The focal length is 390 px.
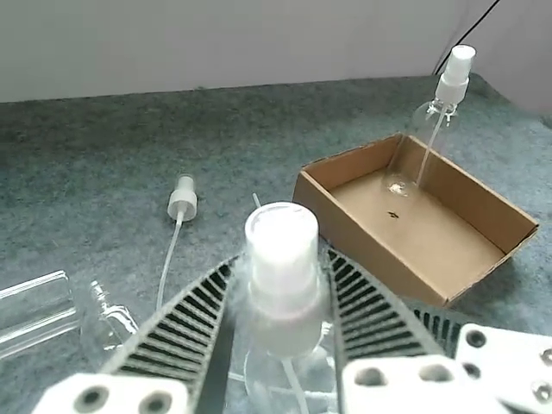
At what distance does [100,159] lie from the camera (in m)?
0.359

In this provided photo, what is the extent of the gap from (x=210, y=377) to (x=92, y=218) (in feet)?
0.851

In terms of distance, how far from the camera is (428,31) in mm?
592

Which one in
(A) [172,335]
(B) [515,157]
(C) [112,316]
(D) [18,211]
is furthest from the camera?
(B) [515,157]

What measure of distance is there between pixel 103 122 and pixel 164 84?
0.320 ft

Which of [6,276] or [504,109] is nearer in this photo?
[6,276]

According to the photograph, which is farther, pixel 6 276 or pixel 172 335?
pixel 6 276

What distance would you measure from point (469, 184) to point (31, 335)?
1.219 feet

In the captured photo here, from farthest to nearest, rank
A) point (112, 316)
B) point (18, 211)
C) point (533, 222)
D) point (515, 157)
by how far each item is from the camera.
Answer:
1. point (515, 157)
2. point (533, 222)
3. point (18, 211)
4. point (112, 316)

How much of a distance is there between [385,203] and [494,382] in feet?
0.914

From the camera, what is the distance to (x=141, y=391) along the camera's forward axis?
74 millimetres

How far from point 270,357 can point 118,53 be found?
1.302ft

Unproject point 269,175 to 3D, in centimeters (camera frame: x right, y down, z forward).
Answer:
(-0.7, -3.1, 38.6)

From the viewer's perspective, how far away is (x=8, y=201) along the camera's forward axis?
1.008ft

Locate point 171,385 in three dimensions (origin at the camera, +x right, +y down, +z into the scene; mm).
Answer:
(-20, 34, 75)

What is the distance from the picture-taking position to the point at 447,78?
0.316 metres

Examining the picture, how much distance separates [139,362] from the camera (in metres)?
0.086

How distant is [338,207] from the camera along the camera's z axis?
0.308 meters

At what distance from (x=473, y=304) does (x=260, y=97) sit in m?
0.330

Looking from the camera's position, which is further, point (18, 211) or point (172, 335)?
point (18, 211)

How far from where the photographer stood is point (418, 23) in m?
0.573

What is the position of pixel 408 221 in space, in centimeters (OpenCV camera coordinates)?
(12.5, 1.4, 37.0)

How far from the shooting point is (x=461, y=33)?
0.625 metres
